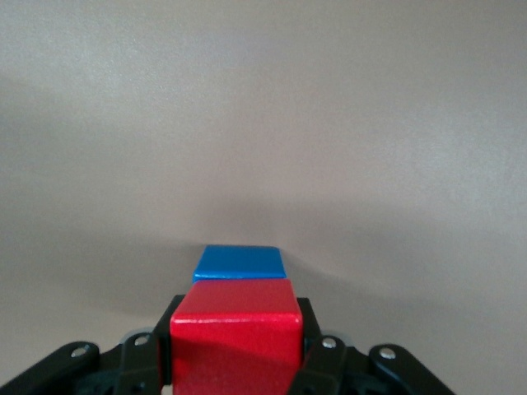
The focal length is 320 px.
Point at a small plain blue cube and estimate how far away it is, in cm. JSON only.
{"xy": [240, 263], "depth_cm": 18.3}
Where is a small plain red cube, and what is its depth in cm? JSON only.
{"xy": [235, 341], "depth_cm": 12.5}
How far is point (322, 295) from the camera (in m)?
0.22
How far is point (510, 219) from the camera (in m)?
0.22
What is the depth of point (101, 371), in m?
0.11
